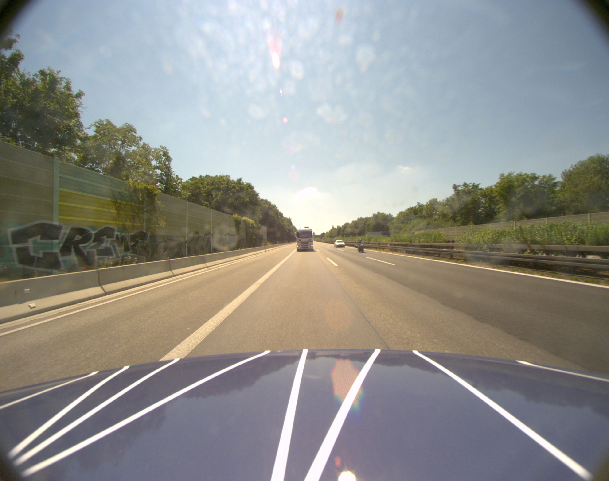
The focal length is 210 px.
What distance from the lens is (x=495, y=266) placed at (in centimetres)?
1109

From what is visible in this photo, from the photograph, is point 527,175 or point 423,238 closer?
point 423,238

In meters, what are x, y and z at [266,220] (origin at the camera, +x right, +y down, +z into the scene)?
(-11.74, -6.50, 63.29)

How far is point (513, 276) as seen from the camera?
29.0ft

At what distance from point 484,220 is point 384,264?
44818 mm

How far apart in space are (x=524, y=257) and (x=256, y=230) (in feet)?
102

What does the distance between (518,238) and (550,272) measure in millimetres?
1979

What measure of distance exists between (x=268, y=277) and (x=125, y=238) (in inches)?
282

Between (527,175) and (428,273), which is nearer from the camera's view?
(428,273)

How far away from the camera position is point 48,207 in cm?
725

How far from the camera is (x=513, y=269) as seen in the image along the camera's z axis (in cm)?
1002

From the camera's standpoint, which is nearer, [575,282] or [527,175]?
[575,282]

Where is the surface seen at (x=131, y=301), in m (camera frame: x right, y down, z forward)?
(-5.36, 1.80, 6.60)

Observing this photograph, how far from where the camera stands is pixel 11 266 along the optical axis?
20.7ft

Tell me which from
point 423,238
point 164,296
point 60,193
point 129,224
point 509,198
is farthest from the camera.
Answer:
point 509,198

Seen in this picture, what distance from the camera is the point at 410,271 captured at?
34.7 ft

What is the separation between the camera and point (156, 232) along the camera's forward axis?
12.2m

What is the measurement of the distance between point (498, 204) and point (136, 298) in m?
57.7

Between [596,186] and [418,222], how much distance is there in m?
39.6

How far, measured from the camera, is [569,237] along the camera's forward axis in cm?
837

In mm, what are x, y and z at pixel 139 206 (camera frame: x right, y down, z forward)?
(-8481, -1839, 10942)

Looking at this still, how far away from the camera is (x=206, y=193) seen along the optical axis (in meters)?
38.8

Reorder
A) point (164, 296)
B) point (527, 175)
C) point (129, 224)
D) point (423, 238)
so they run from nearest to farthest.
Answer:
point (164, 296) → point (129, 224) → point (423, 238) → point (527, 175)
